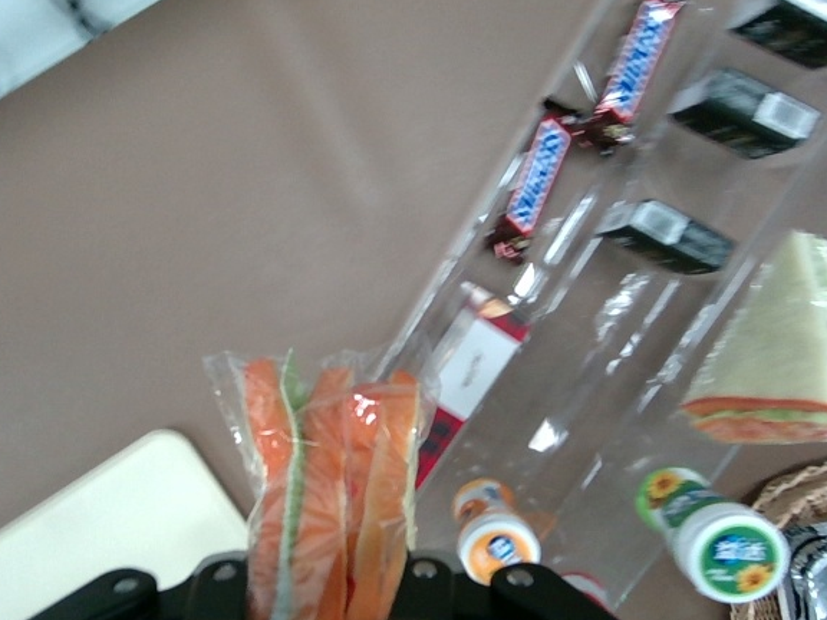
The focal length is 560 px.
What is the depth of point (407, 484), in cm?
13.2
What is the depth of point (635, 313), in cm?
51.8
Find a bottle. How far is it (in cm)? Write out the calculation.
Position in the image: (728, 547)
Opposite edges: (684, 573), (731, 501)
Apparent size = sqrt((731 - 684)^2 + (573 - 501)^2) = 86 px
Actual size: about 5.1 cm
Distance = focal length * actual size / apparent size = 560 * 5.1 / 86 = 33.2 cm
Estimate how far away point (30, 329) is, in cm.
57.1
